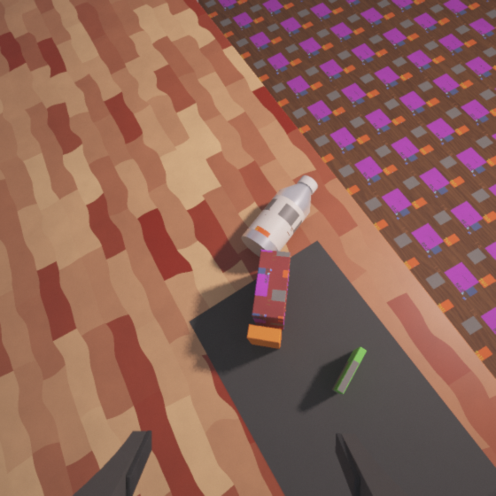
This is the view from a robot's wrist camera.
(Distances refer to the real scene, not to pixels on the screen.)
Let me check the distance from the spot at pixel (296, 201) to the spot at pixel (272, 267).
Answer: about 12.2 centimetres
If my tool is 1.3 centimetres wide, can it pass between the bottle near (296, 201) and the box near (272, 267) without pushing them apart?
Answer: nope
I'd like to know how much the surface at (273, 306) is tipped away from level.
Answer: about 0 degrees
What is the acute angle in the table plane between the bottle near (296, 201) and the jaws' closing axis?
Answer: about 53 degrees
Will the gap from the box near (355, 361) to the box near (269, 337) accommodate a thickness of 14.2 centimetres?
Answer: nope
